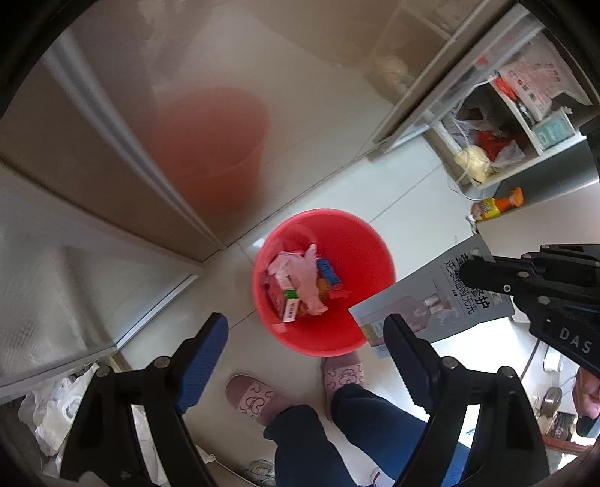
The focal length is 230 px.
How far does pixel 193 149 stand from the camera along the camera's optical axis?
5.39 inches

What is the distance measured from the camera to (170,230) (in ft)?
0.710

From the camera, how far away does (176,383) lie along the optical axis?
0.200 ft

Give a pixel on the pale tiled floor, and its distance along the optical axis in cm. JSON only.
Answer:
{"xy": [397, 187], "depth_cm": 59.0}

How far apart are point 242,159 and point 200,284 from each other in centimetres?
36.8

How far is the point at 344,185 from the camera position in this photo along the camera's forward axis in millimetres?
559

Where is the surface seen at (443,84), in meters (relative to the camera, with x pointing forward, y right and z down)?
(0.266, 0.247, -0.297)

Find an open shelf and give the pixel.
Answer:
(524, 124)

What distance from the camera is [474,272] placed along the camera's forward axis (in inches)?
4.02

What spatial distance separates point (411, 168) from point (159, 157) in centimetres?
67.8

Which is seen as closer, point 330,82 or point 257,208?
point 330,82

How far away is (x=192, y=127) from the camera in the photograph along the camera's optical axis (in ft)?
0.379

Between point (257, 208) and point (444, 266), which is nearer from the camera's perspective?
point (444, 266)

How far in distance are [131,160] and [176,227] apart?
133 mm

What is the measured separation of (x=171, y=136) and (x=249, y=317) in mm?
451

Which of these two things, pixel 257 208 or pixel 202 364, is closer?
pixel 202 364

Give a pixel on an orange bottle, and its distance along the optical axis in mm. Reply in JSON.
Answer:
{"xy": [497, 205], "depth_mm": 532}

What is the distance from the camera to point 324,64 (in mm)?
131

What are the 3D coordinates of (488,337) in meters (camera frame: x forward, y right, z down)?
(0.573, 0.649, 0.300)

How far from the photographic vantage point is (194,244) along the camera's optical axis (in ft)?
1.042
